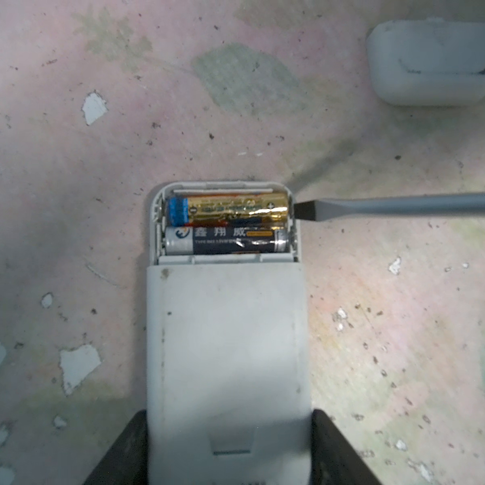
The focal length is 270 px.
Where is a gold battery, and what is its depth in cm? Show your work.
Location: (226, 209)
Edges: (167, 209), (289, 209)
Apparent span = 289 - 167 = 122 px
True span: about 4.4 cm
Depth = focal length * true span / apparent span = 270 * 4.4 / 122 = 9.7 cm
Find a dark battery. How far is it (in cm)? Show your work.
Location: (186, 239)
Edges: (165, 240), (287, 240)
Apparent span = 287 - 165 = 122 px
True span: about 4.4 cm
Depth = focal length * true span / apparent span = 270 * 4.4 / 122 = 9.7 cm
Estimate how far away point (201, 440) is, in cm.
8.4
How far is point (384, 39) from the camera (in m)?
0.116
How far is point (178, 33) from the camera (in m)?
0.118
